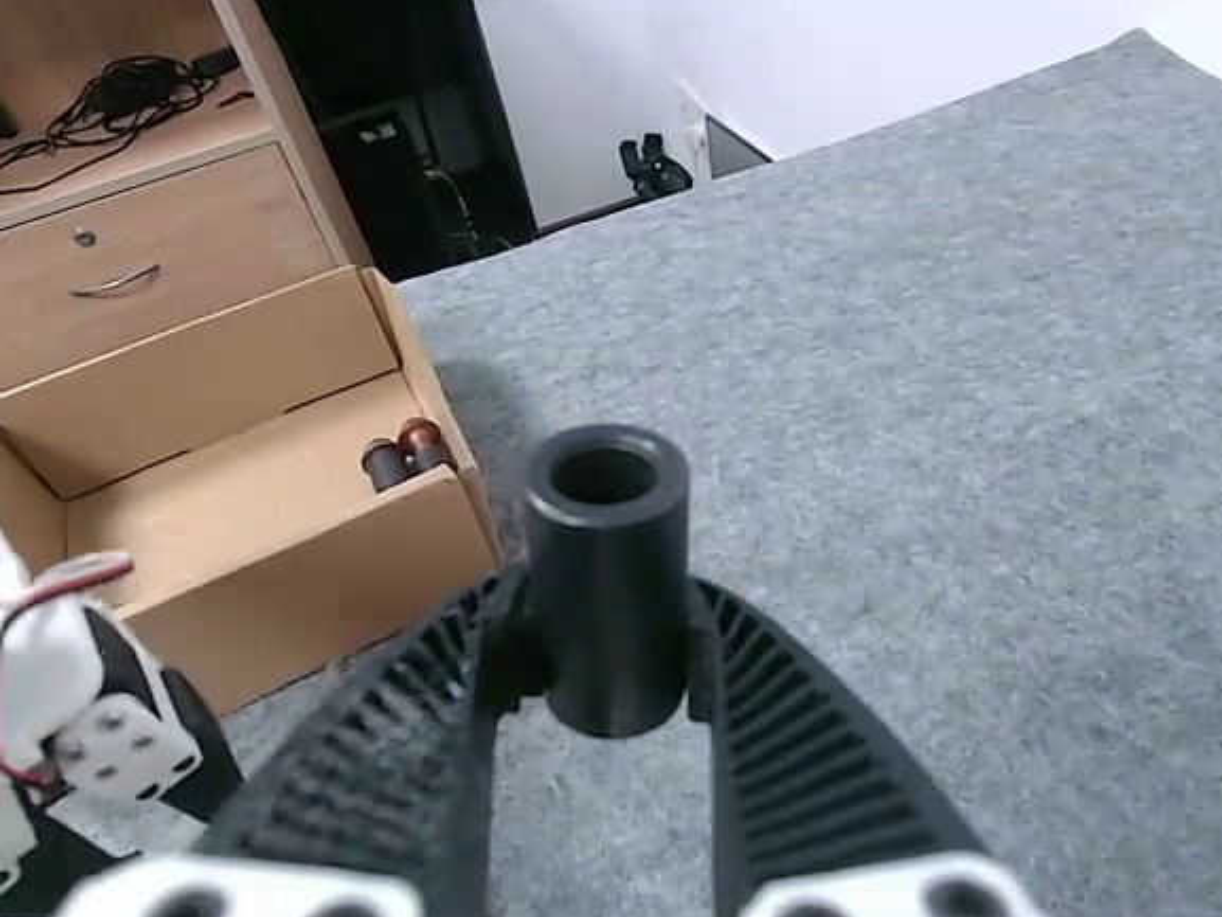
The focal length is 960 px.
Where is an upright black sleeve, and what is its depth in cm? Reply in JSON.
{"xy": [606, 570], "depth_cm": 11.4}
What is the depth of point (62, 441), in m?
0.466
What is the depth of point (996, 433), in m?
0.410
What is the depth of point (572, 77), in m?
1.600
